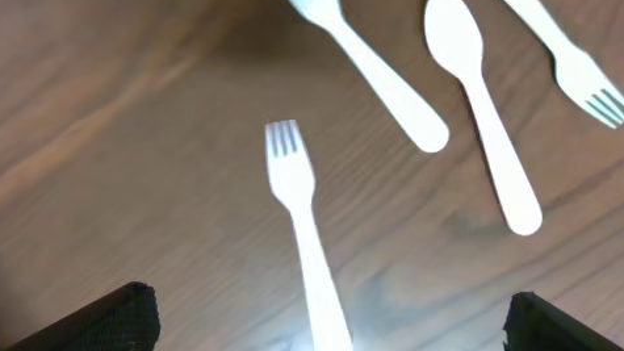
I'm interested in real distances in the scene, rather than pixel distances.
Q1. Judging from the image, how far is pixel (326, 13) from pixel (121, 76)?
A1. Approximately 14.0cm.

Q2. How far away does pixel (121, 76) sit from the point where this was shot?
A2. Approximately 28.1cm.

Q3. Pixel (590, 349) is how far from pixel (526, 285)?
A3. Approximately 22.5cm.

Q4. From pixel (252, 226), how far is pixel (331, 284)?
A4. Approximately 6.3cm.

